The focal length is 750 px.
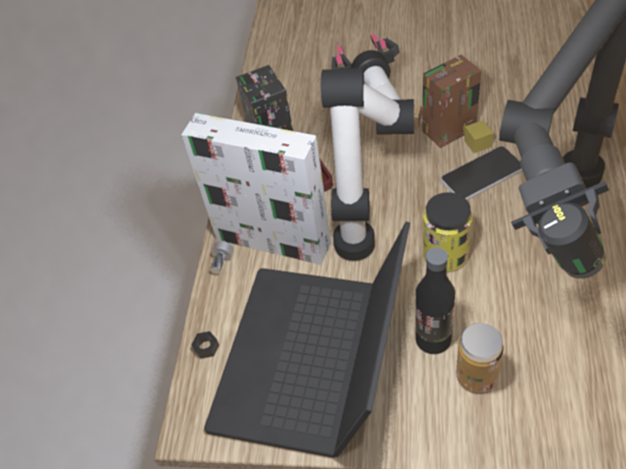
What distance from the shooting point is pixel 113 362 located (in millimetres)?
2022

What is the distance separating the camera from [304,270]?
1.35 metres

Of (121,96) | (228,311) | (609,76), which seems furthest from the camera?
(121,96)

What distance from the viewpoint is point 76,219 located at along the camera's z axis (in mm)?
2354

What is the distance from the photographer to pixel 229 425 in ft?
3.84

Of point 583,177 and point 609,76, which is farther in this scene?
point 583,177

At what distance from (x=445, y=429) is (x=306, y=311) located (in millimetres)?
304

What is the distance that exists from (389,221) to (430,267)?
13.68 inches

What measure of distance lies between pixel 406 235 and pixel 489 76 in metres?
0.64

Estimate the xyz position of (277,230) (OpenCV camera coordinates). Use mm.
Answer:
(-63, -6, 1317)

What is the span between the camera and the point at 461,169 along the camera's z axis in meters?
1.45

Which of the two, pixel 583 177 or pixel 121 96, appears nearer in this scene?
pixel 583 177

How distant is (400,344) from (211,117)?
481 mm

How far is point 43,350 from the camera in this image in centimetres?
207.0

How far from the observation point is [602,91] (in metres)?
1.22

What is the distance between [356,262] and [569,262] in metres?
0.49

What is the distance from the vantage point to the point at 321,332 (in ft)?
4.11

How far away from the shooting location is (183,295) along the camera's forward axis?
6.999 ft

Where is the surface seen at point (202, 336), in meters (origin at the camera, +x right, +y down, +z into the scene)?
(-0.185, 0.172, 1.267)

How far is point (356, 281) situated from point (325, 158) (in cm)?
31.6

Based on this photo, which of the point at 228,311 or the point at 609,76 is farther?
the point at 228,311

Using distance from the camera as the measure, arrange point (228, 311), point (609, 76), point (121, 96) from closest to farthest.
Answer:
point (609, 76) → point (228, 311) → point (121, 96)

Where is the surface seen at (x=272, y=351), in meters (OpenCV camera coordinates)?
(-0.066, 0.194, 1.241)
